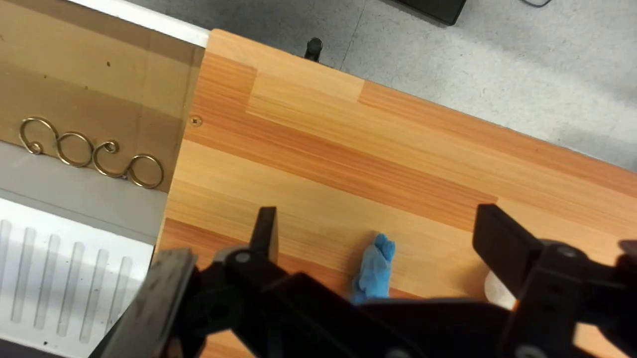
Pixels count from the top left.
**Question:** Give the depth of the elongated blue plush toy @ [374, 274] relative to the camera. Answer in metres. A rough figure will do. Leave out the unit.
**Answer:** 0.27

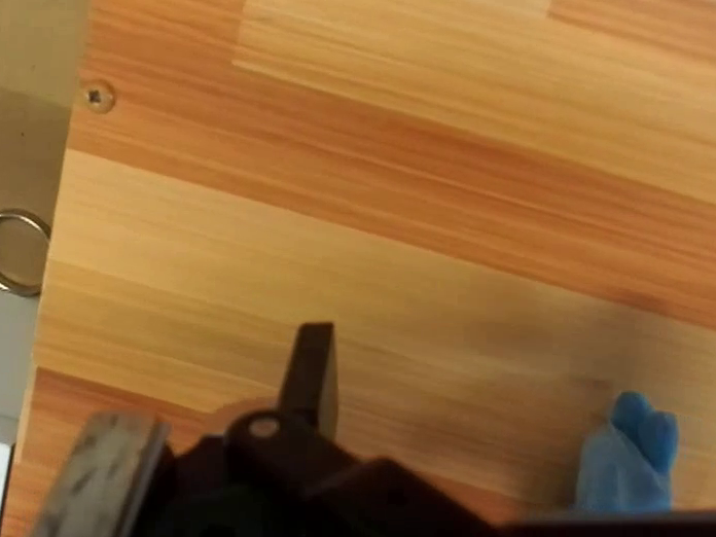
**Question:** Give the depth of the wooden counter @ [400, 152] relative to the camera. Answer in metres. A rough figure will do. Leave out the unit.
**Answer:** 0.19

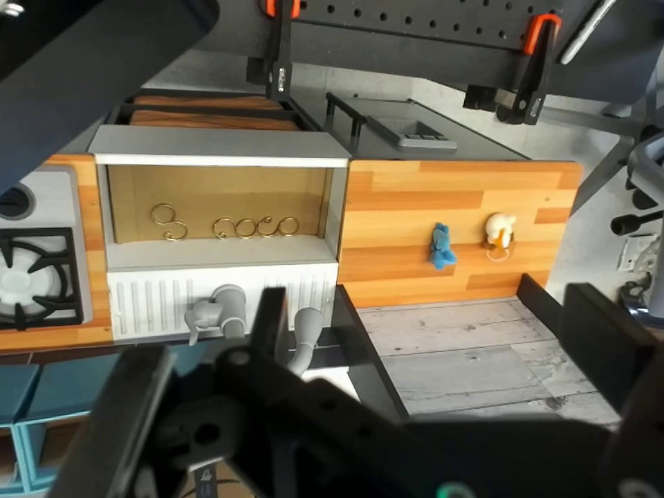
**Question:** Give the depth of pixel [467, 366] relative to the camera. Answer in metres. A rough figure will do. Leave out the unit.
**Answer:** 0.75

